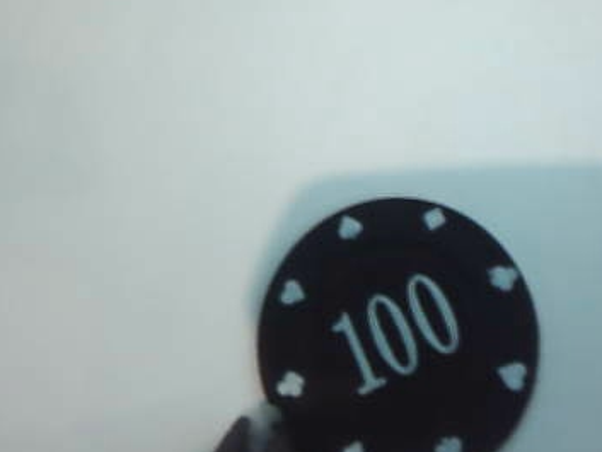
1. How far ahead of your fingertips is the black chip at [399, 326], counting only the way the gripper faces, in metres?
0.011 m
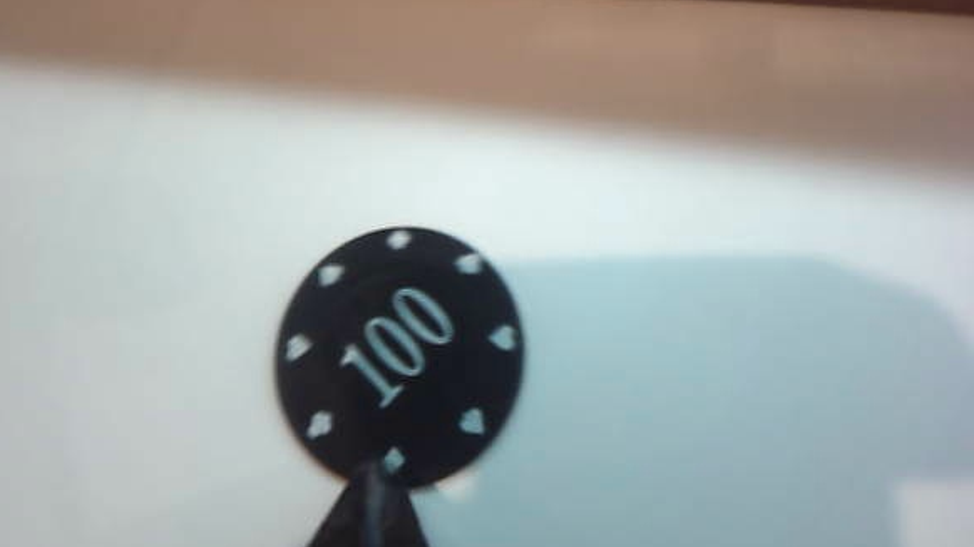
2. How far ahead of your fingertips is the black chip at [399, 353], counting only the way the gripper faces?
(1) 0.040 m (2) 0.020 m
2
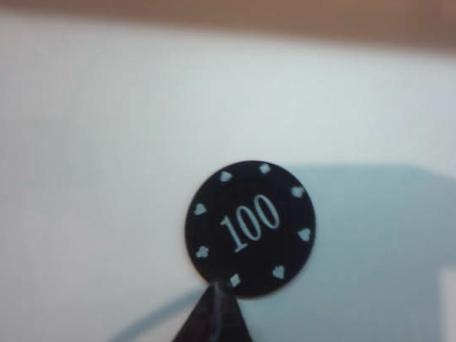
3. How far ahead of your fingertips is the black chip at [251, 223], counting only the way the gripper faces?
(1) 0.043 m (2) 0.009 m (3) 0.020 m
3
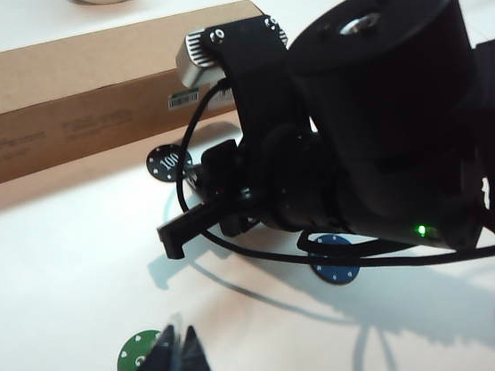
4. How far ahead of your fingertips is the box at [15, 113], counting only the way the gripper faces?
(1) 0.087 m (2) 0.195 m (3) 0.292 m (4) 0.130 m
2
